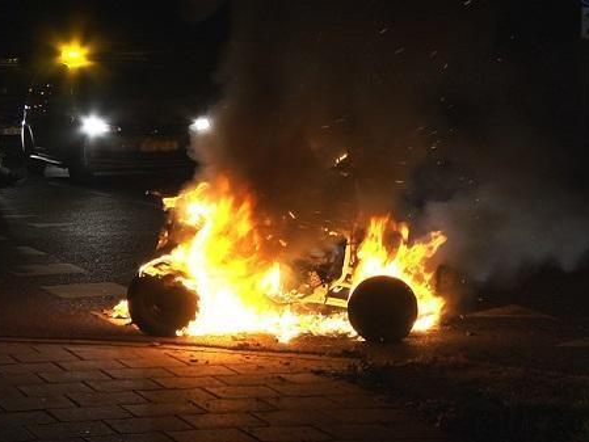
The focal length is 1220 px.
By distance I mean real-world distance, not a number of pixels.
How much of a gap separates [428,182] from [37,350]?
4.03 metres

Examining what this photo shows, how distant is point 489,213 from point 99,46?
11077mm

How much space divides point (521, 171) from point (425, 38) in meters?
4.52

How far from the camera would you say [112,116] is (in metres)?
20.7

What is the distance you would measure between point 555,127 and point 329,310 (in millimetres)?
11080

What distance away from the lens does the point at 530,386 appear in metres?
6.37

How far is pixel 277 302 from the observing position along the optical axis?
27.9 ft

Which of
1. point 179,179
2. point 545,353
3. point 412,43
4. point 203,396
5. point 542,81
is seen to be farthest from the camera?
point 179,179

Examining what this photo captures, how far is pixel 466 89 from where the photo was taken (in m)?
11.2

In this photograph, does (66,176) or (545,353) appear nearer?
(545,353)

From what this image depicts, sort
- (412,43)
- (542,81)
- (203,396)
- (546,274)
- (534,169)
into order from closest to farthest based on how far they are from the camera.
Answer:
(203,396) → (412,43) → (546,274) → (534,169) → (542,81)

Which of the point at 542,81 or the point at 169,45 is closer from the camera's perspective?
the point at 542,81

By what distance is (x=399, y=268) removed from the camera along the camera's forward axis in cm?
852

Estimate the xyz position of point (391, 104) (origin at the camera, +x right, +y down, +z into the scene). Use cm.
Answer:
(71, -86, 896)

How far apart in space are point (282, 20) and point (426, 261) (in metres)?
1.99

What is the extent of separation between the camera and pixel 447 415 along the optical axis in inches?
226

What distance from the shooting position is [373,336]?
7.73 meters

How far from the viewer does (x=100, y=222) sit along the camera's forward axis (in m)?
14.9

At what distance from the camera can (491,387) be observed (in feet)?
20.7

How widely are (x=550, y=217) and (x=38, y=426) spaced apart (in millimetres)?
8648

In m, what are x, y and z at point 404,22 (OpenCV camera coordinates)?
(0.82, -1.48, 9.13)

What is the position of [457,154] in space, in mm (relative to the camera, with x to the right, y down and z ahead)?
(1526, -628, 11443)

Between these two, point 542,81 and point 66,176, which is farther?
point 66,176
